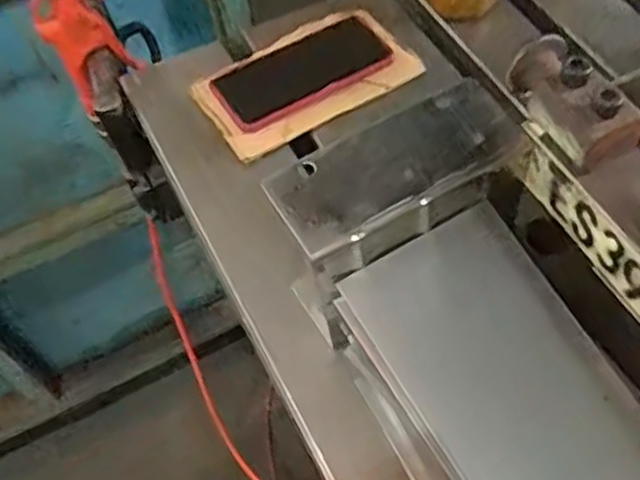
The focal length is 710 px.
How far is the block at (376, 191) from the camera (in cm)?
46.2
